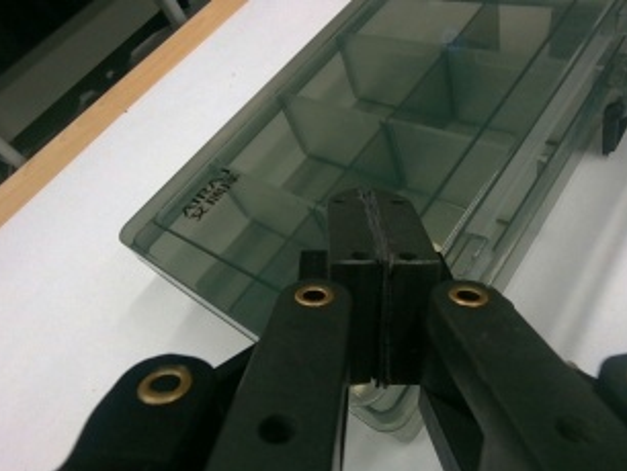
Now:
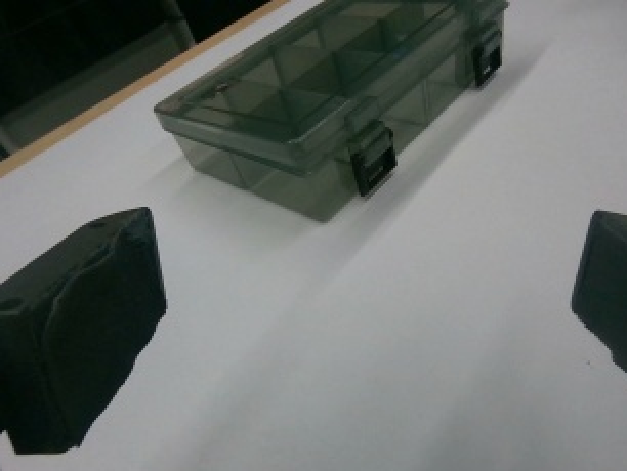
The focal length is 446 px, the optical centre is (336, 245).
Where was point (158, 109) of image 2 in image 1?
[125, 239]
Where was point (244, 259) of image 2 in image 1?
out of view
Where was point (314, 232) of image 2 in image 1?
[395, 458]
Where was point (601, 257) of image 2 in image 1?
on the gripper
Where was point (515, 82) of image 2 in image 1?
out of view
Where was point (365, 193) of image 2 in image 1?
hidden
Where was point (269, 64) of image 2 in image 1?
[280, 120]
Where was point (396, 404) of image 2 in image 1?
out of view
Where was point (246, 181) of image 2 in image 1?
hidden
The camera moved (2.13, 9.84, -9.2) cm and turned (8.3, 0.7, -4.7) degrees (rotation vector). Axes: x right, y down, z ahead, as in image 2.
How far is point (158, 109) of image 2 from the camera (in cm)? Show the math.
Match in image 1: (125, 239)
Lens distortion: small
With the camera's turn undone = (125, 239) rotated by (-8.3, -0.7, 4.7) degrees = (116, 286)
Disparity in y = 286 - 109 = 177 px
Pixels from centre = 286 - 245 = 41 px
Depth = (focal length * move down - pixels from centre * move ahead) / disparity = (446 * 9.84 - 41 * (-9.2)) / 177 = (4388.64 - (-377.2)) / 177 = 4765.84 / 177 = 26.9 cm
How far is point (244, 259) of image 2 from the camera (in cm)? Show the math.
Match in image 1: out of view, so can't triangulate
Estimated depth: about 22.2 cm
